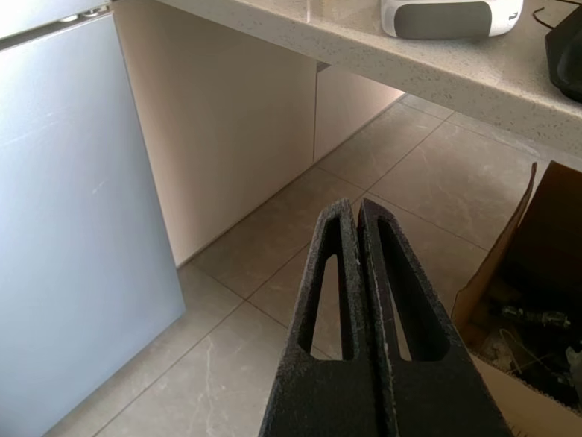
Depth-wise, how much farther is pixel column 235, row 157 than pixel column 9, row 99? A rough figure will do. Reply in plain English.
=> Something like 57 cm.
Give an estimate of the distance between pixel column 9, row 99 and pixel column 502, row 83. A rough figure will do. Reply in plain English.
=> Roughly 64 cm.
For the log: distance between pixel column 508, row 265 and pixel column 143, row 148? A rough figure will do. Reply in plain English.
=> Approximately 95 cm.
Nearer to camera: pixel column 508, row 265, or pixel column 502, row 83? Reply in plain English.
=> That's pixel column 502, row 83.
